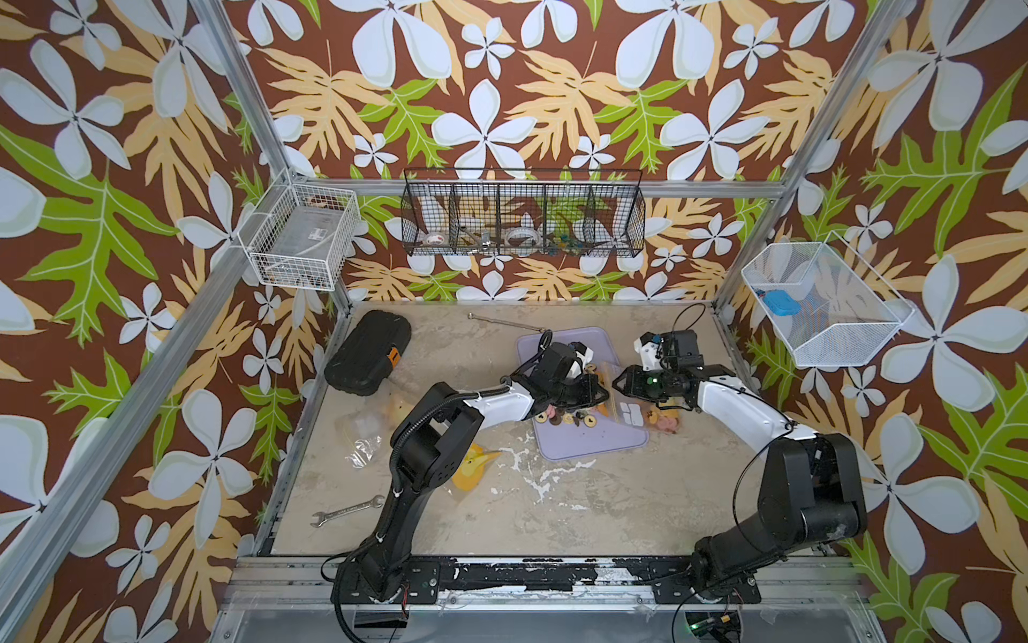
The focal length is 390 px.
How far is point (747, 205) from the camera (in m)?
1.01
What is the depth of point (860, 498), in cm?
45.7
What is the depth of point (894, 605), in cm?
68.1
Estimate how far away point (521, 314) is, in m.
1.21
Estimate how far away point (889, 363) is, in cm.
69.5
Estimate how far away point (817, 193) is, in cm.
87.6
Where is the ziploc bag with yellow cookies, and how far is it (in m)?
(356, 429), 0.926 m
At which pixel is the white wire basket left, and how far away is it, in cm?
(300, 236), 87.0 cm
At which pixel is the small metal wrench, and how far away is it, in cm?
(324, 516), 82.7 cm
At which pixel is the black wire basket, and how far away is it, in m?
(579, 212), 0.988 m
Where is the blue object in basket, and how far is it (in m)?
(779, 302), 0.865 m
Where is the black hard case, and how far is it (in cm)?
(372, 348), 103.8 cm
